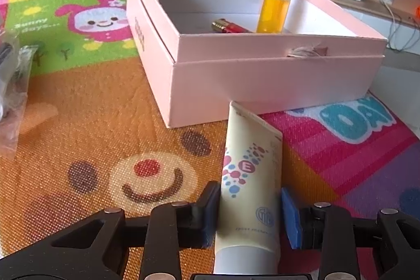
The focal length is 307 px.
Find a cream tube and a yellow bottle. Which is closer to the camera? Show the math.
Cream tube: at (251, 179), depth ≈ 14.9 cm
Yellow bottle: at (274, 9), depth ≈ 32.0 cm
Comparison: 14.9 < 32.0
Closer: cream tube
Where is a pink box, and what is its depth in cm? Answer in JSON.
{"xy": [273, 77], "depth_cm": 21.8}
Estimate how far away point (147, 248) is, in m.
0.072
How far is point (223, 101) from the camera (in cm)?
21.0
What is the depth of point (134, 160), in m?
0.176
